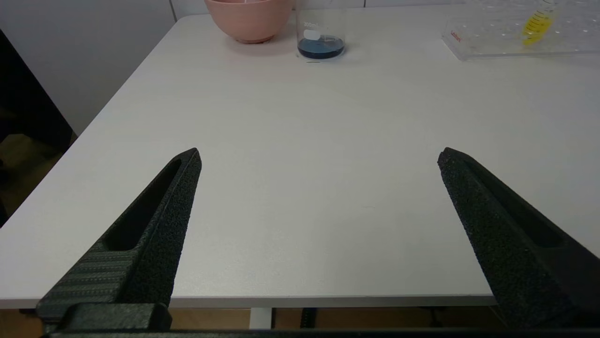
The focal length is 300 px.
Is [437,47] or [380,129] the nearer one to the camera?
[380,129]

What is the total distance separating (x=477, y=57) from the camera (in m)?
0.43

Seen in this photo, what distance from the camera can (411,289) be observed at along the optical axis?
206mm

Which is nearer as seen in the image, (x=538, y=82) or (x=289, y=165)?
(x=289, y=165)

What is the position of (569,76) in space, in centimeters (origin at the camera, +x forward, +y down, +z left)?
(38.7, -11.6, -35.2)

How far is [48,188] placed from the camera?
0.29 m

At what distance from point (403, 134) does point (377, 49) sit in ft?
0.67

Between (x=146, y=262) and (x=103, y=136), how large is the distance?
0.34 meters

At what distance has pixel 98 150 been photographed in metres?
0.33

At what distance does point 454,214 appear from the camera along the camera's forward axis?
24.8cm

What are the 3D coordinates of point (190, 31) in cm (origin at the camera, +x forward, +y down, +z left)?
(55.9, -25.1, 19.9)

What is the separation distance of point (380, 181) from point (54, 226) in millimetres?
292

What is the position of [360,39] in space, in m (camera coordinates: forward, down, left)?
(0.499, -0.211, -0.105)

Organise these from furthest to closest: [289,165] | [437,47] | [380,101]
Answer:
[437,47] → [380,101] → [289,165]

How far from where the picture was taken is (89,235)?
0.830 ft

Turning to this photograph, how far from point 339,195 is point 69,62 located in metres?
0.81

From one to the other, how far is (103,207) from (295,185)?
176mm

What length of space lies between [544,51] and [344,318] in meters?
0.47

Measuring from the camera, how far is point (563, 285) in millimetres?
64

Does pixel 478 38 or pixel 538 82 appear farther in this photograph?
pixel 478 38

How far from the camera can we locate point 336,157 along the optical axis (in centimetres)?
30.3

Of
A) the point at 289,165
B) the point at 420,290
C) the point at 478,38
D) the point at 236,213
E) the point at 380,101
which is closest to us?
the point at 420,290

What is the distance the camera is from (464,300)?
0.20 metres
